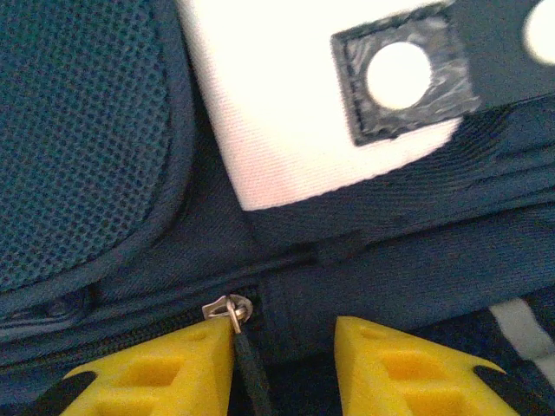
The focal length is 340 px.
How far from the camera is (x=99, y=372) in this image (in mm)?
64

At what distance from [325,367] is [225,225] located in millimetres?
51

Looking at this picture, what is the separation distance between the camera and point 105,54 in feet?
0.223

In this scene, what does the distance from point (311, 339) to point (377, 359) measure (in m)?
0.027

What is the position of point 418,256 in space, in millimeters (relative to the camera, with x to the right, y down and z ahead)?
(39, 14, 95)

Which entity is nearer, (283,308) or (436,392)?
(436,392)

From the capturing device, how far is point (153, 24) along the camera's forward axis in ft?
0.227

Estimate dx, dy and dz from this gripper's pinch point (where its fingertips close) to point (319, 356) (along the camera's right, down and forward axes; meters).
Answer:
(0.010, 0.008, 0.005)

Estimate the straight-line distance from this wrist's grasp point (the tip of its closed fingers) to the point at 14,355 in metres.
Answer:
0.076

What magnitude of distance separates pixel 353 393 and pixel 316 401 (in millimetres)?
25

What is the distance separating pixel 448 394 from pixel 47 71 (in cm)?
9.7

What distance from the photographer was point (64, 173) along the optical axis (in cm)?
7.1

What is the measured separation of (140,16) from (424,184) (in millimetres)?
69

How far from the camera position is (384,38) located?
6.8 centimetres

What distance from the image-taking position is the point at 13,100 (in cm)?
6.8

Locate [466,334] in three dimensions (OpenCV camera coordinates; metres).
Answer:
(0.053, 0.036, 0.095)

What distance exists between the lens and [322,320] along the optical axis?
9.1 centimetres

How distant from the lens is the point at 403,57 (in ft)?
0.223

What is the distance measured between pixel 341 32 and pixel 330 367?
8.8cm

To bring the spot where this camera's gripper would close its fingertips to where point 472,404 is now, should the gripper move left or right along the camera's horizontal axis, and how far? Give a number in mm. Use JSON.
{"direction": "right", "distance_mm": 30}

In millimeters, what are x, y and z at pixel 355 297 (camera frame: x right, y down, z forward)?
(21, 24, 92)

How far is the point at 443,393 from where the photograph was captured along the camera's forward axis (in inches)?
2.28
